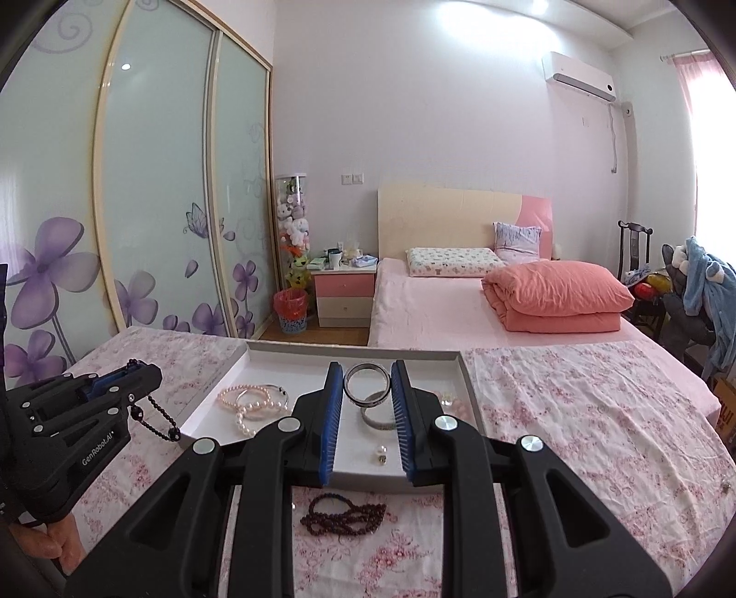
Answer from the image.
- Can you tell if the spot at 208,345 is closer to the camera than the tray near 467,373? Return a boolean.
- False
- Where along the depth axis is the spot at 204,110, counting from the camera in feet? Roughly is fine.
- 4 feet.
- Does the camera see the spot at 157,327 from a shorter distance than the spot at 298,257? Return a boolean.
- True
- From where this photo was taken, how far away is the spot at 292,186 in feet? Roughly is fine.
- 7 feet.
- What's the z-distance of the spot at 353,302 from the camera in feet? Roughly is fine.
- 7 feet.
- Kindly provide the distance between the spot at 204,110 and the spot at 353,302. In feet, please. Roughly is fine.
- 5 feet.
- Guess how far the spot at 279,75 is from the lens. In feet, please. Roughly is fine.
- 6 feet.
